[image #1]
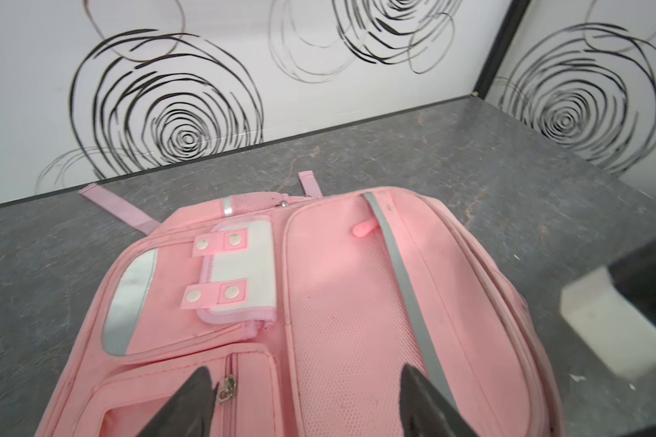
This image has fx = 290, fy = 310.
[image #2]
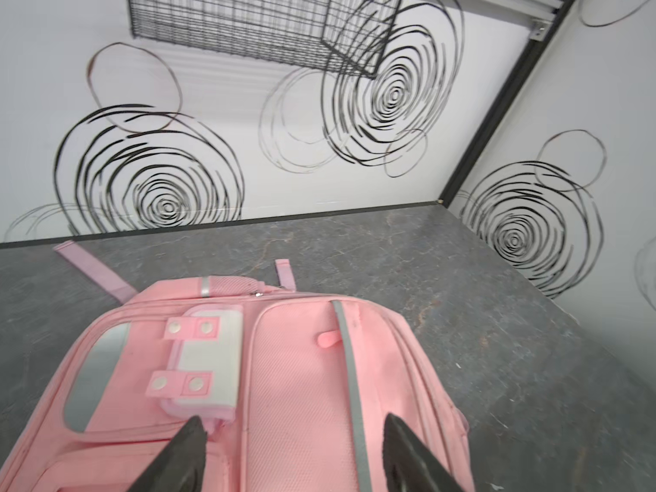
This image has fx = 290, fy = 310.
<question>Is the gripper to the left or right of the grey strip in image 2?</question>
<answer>right</answer>
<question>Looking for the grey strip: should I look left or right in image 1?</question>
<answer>right</answer>
